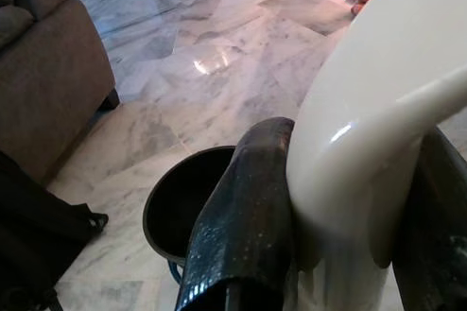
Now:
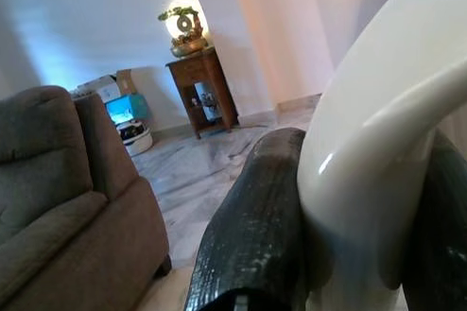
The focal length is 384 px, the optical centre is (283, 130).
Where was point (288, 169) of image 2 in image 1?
on the gripper
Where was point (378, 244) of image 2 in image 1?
on the gripper
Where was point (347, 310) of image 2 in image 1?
on the gripper
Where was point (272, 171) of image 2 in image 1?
on the gripper
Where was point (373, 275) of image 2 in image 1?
on the gripper
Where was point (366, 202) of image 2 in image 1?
on the gripper
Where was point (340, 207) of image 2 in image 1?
on the gripper
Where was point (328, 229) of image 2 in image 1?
on the gripper
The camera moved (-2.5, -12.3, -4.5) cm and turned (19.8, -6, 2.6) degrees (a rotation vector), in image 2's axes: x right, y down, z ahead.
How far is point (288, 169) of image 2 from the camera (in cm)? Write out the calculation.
Match in image 1: it moves with the camera, so can't triangulate
Estimated depth ≈ 6.9 cm
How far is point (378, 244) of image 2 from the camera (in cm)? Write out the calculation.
Match in image 1: it moves with the camera, so can't triangulate
Estimated depth ≈ 6.3 cm
